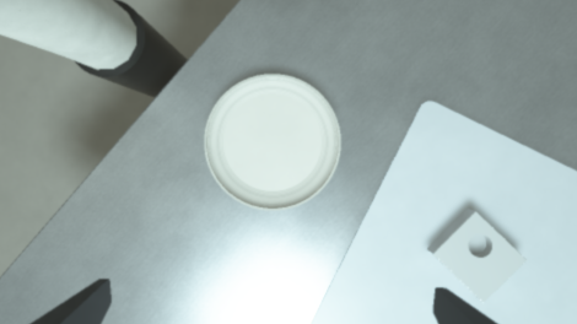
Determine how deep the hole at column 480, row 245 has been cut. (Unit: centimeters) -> 1.1
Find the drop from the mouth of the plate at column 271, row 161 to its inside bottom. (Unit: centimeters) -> 0.9
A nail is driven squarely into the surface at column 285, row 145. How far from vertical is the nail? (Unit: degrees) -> 0
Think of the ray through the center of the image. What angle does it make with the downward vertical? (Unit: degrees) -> 4
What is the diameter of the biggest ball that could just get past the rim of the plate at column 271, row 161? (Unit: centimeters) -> 14.9
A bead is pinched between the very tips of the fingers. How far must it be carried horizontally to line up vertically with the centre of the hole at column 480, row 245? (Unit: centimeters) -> 22.7
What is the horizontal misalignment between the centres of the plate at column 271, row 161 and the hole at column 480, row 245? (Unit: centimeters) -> 24.8
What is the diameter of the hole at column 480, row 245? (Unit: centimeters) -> 2.5
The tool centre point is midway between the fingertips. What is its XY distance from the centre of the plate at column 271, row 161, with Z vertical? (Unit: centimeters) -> 5.2
